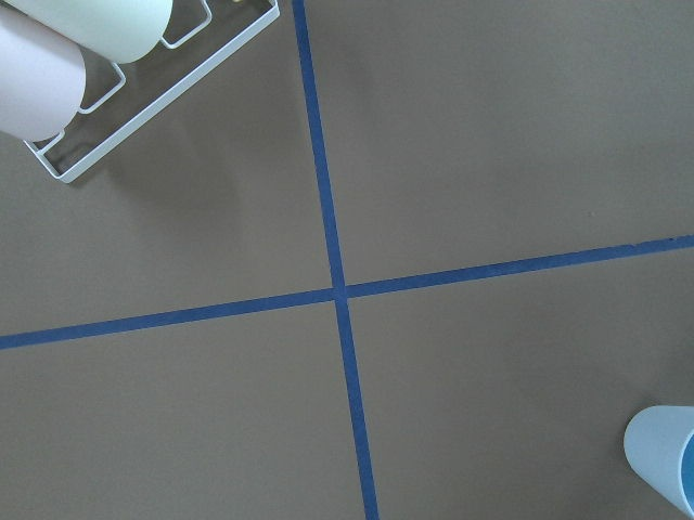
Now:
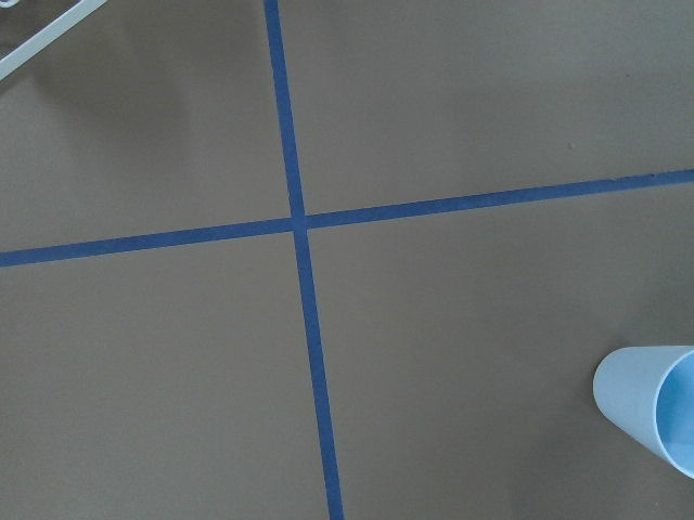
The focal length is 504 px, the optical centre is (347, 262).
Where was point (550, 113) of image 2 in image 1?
[569, 185]
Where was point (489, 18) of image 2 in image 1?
[509, 102]
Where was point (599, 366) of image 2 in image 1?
[628, 425]
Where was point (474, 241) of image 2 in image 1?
[502, 305]
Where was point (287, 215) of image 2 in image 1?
[329, 285]
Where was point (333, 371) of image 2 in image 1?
[374, 429]
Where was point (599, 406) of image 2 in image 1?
[629, 463]
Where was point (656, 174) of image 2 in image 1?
[675, 239]
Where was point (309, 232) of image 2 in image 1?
[349, 301]
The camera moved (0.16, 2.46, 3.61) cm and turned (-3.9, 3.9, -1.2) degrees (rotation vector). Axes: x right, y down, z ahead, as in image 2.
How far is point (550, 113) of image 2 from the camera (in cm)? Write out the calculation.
In image 1: (569, 185)
Lens distortion: small
Corrected for the turn = (569, 185) rotated by (3.9, -3.9, 1.2) degrees = (533, 156)
Parallax in y = 156 − 113 = 43 px
Pixels from centre = 156 − 262 = -106 px
Depth = (focal length × move down − pixels from centre × move ahead) ÷ parallax = (504 × 2.46 − (-106) × 3.61) ÷ 43 = (1239.84 − (-382.66)) ÷ 43 = 1622.5 ÷ 43 = 37.7 cm
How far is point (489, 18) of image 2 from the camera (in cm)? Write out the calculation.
In image 1: (509, 102)
Lens distortion: small
Corrected for the turn = (509, 102) rotated by (3.9, -3.9, 1.2) degrees = (479, 70)
Parallax in y = 70 − 18 = 52 px
Pixels from centre = 70 − 262 = -192 px
Depth = (focal length × move down − pixels from centre × move ahead) ÷ parallax = (504 × 2.46 − (-192) × 3.61) ÷ 52 = (1239.84 − (-693.12)) ÷ 52 = 1932.96 ÷ 52 = 37.2 cm
